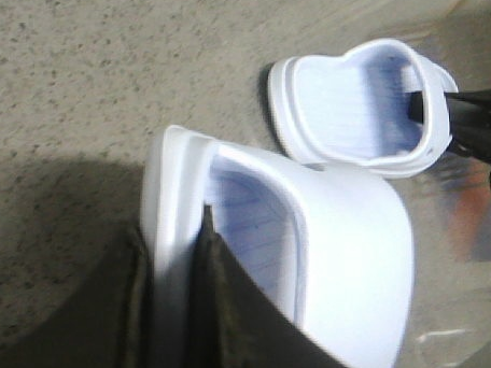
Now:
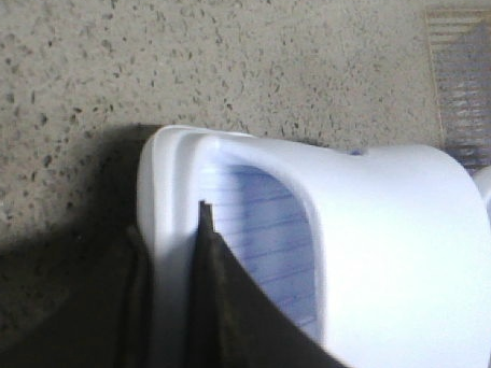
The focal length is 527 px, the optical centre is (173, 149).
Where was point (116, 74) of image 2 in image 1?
[62, 121]
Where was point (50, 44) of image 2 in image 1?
[13, 106]
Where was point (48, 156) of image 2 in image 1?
[19, 176]
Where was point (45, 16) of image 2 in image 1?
[8, 89]
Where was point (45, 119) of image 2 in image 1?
[15, 154]
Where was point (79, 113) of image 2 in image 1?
[37, 148]
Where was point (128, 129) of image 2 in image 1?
[74, 156]
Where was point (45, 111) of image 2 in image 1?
[15, 148]
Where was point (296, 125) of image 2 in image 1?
hidden
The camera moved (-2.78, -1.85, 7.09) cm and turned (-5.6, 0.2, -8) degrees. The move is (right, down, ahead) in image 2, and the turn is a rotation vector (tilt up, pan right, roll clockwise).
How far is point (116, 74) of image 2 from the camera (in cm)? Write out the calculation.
Same point in image 1: (62, 121)
Lens distortion: small
With the camera's turn undone = (62, 121) rotated by (5.6, -0.2, 8) degrees = (67, 53)
Parallax in x = 67 - 116 = -49 px
Pixels from centre = 67 - 173 = -106 px
Depth = (focal length × move right - pixels from centre × move ahead) / parallax = (527 × (-2.78) - (-106) × 7.09) / (-49) = (-1465.06 - (-751.54)) / (-49) = -713.52 / (-49) = 14.6 cm
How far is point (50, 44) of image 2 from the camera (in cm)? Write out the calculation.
Same point in image 1: (13, 106)
Lens distortion: small
With the camera's turn undone = (13, 106) rotated by (5.6, -0.2, 8) degrees = (20, 31)
Parallax in x = 20 - 50 = -30 px
Pixels from centre = 20 - 173 = -153 px
Depth = (focal length × move right - pixels from centre × move ahead) / parallax = (527 × (-2.78) - (-153) × 7.09) / (-30) = (-1465.06 - (-1084.77)) / (-30) = -380.29 / (-30) = 12.7 cm
